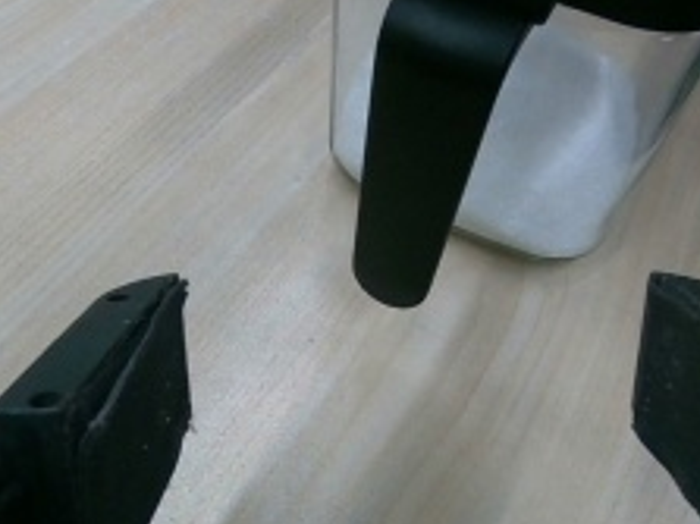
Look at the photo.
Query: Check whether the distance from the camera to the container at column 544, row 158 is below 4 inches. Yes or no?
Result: no
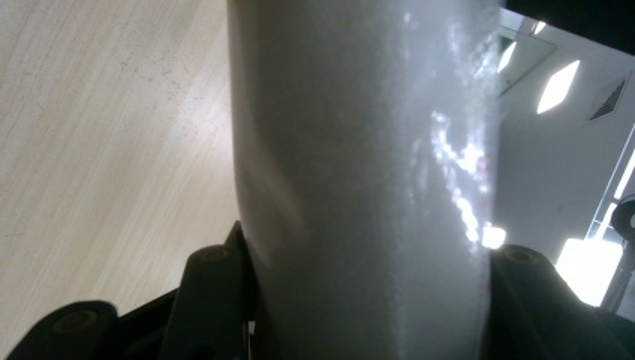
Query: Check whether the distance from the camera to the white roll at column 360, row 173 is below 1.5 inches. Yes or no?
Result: no
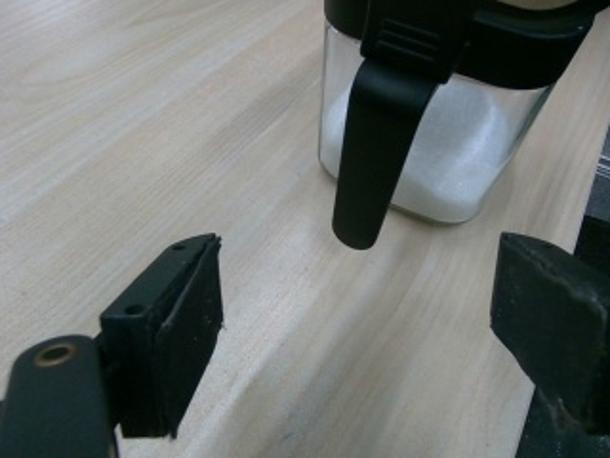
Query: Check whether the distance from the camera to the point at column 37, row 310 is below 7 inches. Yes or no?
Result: yes
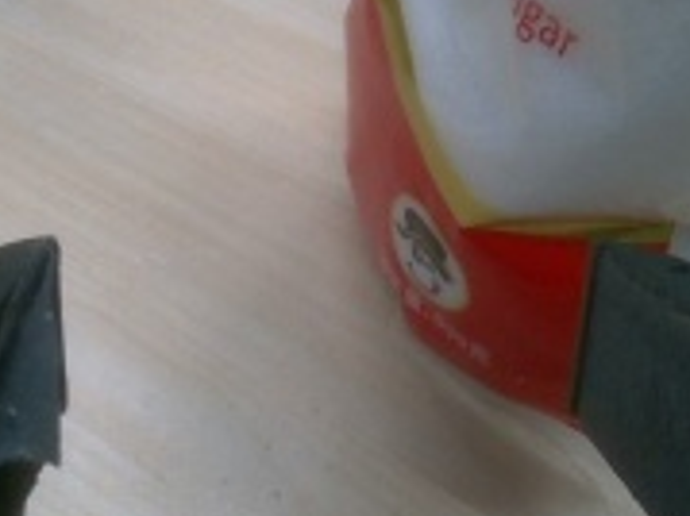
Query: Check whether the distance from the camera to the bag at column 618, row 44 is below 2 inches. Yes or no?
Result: no
